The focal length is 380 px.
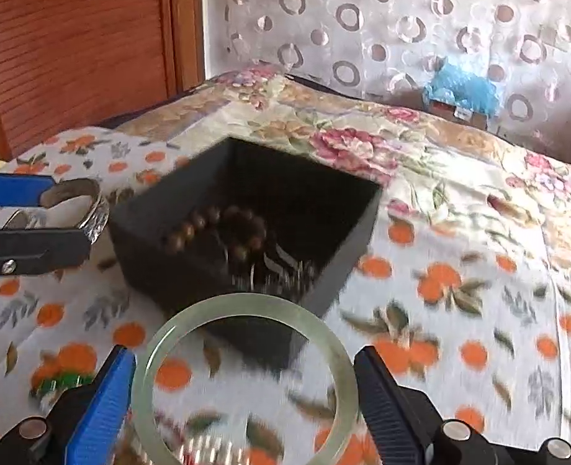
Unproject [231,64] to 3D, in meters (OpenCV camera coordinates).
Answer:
(-0.309, -1.027, 2.161)

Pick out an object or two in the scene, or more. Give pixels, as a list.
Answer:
- pale green bangle (242, 400)

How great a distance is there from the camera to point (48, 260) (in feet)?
0.421

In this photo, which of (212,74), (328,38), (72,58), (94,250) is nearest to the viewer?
(94,250)

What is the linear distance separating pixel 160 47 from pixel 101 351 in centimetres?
123.2

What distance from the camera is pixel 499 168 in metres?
1.039

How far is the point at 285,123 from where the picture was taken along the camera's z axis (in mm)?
1160

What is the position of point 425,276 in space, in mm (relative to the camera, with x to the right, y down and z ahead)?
(102, 31, 264)

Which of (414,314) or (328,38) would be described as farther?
(328,38)

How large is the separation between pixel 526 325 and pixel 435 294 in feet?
0.252

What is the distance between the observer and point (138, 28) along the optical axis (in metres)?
1.030

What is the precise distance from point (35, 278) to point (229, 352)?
158mm

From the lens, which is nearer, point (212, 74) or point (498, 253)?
point (498, 253)

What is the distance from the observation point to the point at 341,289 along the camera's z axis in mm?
246

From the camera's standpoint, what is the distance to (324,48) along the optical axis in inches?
74.65

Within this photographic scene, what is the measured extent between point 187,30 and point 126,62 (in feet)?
3.572

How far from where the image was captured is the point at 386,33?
5.634 feet

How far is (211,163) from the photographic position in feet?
0.916
